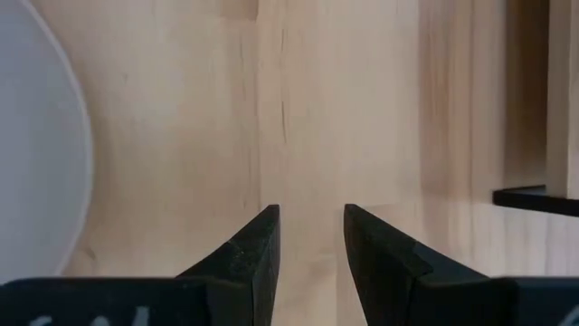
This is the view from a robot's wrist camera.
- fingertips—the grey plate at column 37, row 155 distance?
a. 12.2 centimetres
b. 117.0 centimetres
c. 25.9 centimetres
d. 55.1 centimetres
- a.
